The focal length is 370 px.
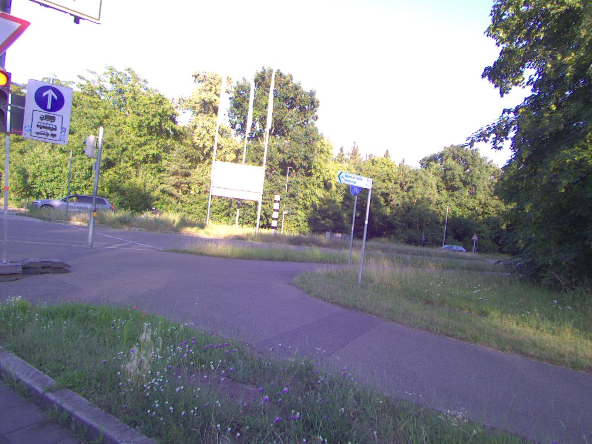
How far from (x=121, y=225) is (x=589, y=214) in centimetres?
1952

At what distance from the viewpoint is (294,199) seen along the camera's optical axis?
165 feet

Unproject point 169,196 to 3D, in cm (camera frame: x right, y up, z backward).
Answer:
(-1587, 307, -4632)

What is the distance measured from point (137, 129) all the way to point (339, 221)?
99.7 feet

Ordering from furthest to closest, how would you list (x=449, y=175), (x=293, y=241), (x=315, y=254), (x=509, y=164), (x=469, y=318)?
(x=449, y=175)
(x=293, y=241)
(x=315, y=254)
(x=509, y=164)
(x=469, y=318)

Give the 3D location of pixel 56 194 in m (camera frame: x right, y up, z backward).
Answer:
(-24.87, 2.74, -38.65)

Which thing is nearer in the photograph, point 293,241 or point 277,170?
point 293,241

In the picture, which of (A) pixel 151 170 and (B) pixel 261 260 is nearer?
(B) pixel 261 260

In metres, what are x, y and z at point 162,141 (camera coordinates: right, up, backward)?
(-17.62, 10.26, -49.10)

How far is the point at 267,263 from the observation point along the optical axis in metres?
12.4

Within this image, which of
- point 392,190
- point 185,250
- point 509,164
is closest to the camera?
point 509,164

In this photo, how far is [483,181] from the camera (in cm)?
7425

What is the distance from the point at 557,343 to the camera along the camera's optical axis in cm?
537

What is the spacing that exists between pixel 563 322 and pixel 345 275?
5031 mm

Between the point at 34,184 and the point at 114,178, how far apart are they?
742cm

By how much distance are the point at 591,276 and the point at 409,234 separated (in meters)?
54.2

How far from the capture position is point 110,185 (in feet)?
130

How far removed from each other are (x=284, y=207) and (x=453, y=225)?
129 ft

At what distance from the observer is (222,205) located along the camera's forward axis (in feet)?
149

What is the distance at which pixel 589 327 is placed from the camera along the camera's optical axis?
6.49m

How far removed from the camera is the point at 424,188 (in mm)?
63995

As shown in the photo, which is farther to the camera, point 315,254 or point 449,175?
point 449,175

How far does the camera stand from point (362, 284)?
8405 mm
